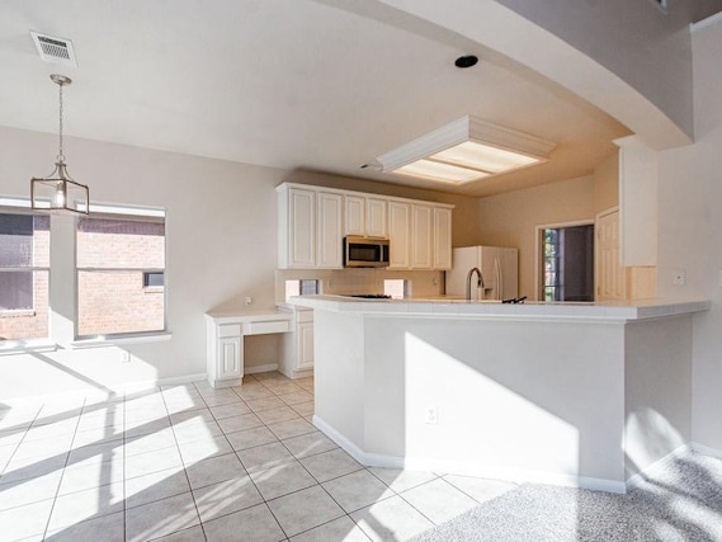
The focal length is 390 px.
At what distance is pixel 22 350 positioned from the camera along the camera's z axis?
3.70m

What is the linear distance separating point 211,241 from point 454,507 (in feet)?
12.6

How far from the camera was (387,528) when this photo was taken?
196cm

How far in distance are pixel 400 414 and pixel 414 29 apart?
2.37 m

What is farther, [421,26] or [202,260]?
[202,260]

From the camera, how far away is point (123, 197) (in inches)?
165

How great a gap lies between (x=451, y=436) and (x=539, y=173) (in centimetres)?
428

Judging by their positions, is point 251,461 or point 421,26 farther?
point 251,461

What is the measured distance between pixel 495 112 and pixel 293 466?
10.7ft

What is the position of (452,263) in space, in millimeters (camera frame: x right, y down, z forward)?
(1541, -130, 6562)

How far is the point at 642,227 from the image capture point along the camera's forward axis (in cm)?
320

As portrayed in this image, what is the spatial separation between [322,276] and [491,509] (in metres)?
3.76

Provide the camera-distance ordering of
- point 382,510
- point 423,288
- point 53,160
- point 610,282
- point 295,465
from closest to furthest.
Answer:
point 382,510
point 295,465
point 53,160
point 610,282
point 423,288

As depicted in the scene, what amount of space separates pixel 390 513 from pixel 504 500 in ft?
2.13

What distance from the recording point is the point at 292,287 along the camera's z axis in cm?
526

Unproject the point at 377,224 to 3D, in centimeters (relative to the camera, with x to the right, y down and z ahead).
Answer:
(23, -68, 556)

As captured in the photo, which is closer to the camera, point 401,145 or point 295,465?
point 295,465

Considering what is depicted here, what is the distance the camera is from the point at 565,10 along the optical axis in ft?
6.06

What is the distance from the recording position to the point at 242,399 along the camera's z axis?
13.1ft

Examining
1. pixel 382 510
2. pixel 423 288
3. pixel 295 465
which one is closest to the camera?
pixel 382 510

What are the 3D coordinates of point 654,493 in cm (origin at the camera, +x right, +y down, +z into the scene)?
(167, 127, 223)

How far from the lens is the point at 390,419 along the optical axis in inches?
101

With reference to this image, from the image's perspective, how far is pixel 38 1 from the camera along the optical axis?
2022 mm
